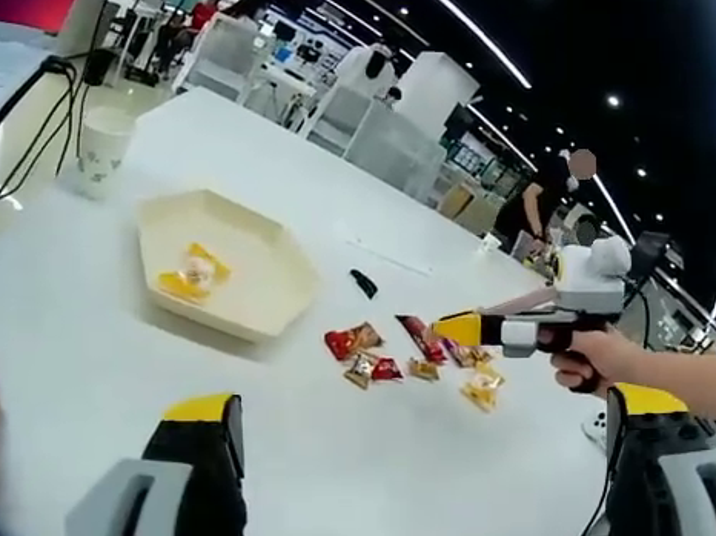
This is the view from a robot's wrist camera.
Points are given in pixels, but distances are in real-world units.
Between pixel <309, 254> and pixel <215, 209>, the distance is 15 centimetres.
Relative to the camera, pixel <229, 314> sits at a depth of 29 centimetres.
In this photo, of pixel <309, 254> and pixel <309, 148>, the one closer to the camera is pixel <309, 254>.
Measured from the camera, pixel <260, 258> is 38 centimetres away.
